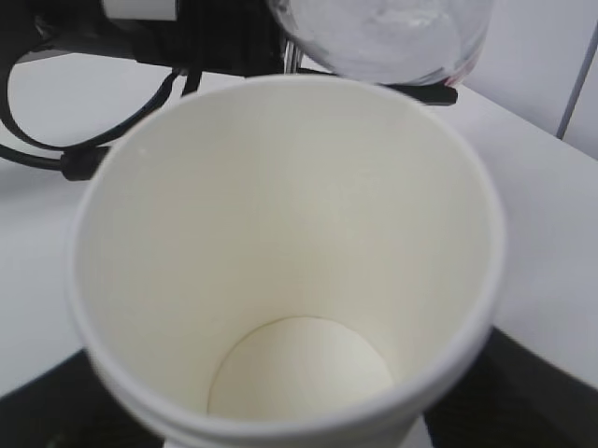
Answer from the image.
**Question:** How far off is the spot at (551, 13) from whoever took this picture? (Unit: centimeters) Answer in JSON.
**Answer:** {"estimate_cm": 36.4}

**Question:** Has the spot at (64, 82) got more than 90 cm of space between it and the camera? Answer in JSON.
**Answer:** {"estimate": false}

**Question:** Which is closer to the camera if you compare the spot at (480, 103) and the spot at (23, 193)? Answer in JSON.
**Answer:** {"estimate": "spot at (23, 193)"}

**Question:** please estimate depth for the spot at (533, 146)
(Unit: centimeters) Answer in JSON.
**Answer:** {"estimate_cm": 36.7}

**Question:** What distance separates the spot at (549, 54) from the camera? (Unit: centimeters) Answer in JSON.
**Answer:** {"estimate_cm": 37.5}

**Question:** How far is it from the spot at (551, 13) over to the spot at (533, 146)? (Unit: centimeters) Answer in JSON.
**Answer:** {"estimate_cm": 10.5}

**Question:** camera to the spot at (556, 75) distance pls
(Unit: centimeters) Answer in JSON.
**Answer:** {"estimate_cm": 37.5}

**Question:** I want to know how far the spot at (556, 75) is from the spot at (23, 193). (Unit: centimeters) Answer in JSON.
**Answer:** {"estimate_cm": 43.7}

